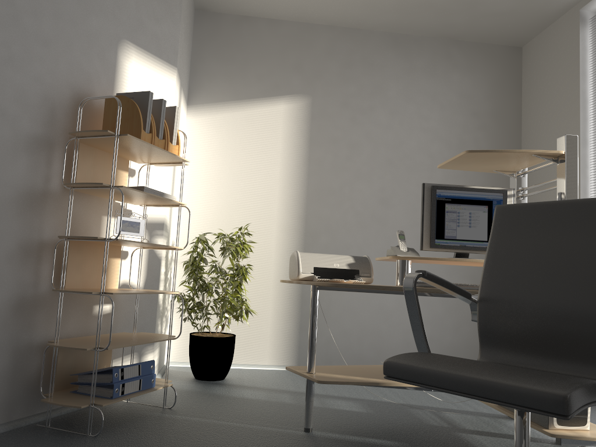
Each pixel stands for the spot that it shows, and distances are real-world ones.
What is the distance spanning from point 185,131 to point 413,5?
2132mm

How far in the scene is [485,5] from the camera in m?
4.12

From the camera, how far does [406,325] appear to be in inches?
173

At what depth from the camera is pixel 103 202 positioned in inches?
114

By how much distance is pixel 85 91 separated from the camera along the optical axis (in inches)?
108

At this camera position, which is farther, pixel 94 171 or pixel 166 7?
pixel 166 7

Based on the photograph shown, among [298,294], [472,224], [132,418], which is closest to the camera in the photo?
[132,418]

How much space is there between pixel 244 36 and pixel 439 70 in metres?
1.76

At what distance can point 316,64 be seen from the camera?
453 cm

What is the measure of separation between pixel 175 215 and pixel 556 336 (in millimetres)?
3063

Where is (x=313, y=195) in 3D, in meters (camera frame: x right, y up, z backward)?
(0.13, 0.24, -4.41)

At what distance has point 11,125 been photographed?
233 cm

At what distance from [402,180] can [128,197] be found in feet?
8.40

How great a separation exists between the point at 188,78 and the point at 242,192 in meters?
1.06

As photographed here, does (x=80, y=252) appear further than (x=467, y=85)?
No

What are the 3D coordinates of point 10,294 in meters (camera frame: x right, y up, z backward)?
(-1.30, -0.32, -2.33)

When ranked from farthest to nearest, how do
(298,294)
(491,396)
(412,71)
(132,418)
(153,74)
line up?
(412,71) > (298,294) > (153,74) > (132,418) > (491,396)

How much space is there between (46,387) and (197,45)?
3.01 metres

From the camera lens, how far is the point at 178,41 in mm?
3567

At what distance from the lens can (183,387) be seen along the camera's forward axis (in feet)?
11.0

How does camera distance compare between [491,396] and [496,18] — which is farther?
[496,18]

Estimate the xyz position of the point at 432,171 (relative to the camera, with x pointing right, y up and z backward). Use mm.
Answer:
(1191, 460, -4563)

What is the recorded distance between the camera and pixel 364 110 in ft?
14.9
